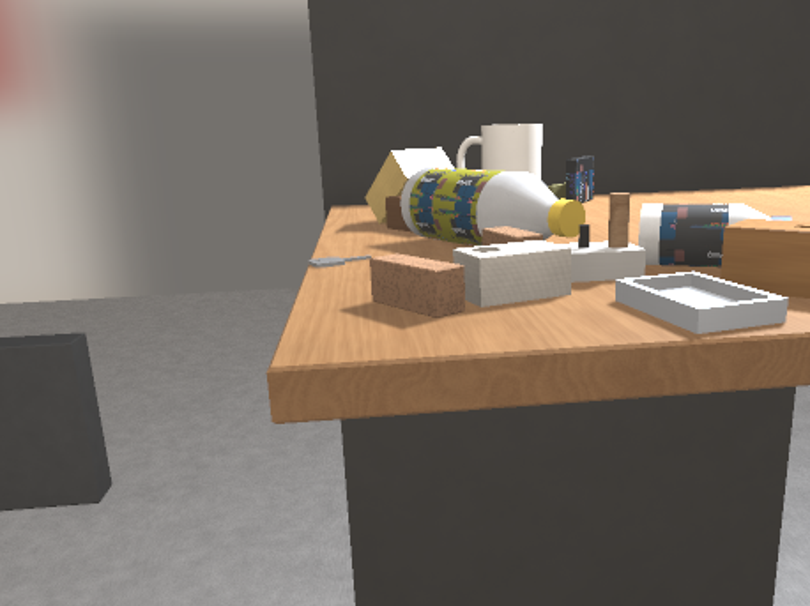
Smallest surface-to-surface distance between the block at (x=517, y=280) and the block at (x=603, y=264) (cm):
0.8 cm
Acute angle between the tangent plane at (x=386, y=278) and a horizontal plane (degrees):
90 deg
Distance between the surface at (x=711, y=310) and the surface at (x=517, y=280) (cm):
12.6 cm
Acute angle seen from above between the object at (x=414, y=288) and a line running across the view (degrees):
52 deg
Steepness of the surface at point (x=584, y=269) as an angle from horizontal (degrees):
90 deg
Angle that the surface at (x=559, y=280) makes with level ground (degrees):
90 deg
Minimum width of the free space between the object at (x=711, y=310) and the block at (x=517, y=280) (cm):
3.2 cm
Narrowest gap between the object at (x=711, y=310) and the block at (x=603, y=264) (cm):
5.1 cm
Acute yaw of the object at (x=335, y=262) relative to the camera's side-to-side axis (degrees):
24 deg
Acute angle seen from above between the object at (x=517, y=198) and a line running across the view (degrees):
57 deg
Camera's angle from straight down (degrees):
77 deg
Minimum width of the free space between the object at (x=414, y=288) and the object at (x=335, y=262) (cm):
13.4 cm
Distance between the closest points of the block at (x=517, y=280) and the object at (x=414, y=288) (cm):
1.4 cm
